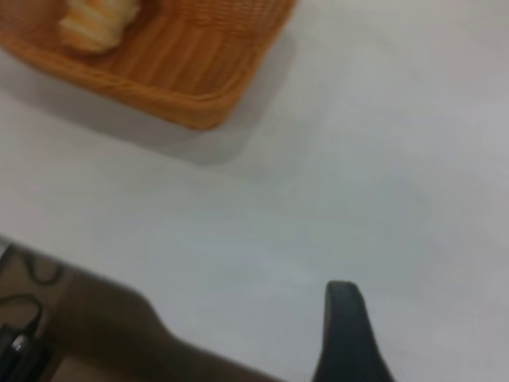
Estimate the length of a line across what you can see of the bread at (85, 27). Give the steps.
True size ≈ 6.8 cm
Edge pixels: (60, 27), (126, 27)
Apparent size = 126 − 60 = 66 px
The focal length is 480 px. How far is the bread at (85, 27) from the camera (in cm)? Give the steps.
Depth = focal length × true size ÷ apparent size = 480 × 6.8 ÷ 66 = 49.5 cm
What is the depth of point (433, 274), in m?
0.445
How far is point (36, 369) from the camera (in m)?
1.271
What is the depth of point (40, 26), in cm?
55.0
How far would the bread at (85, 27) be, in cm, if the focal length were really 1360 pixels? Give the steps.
Depth = focal length × true size ÷ apparent size = 1360 × 6.8 ÷ 66 = 140.1 cm
